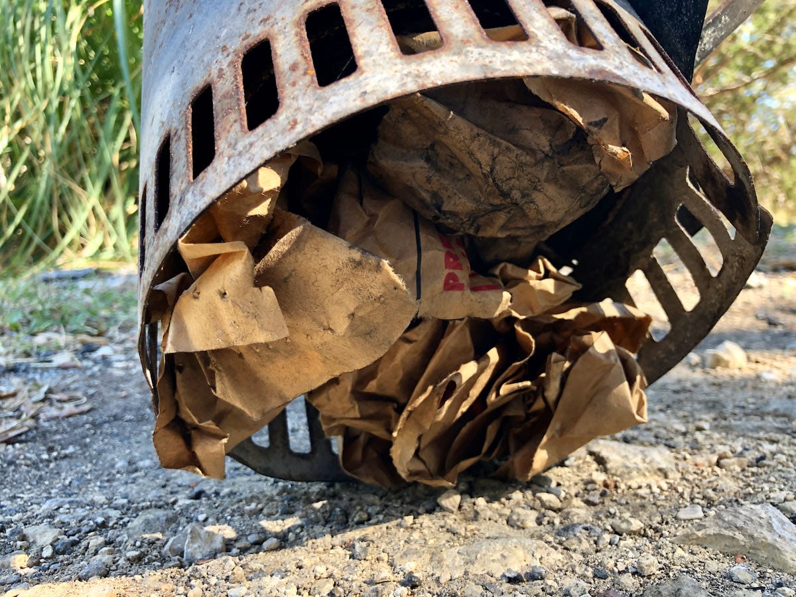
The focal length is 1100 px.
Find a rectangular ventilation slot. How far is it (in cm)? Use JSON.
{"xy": [162, 182], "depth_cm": 30.3}
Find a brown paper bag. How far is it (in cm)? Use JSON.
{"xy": [489, 394], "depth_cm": 35.7}
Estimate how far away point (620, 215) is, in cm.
38.7
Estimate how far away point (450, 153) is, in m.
0.320
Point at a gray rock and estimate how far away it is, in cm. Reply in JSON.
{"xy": [482, 556], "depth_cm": 32.8}
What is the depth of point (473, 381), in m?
0.353
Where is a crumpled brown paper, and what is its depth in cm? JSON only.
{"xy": [414, 285], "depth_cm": 32.4}
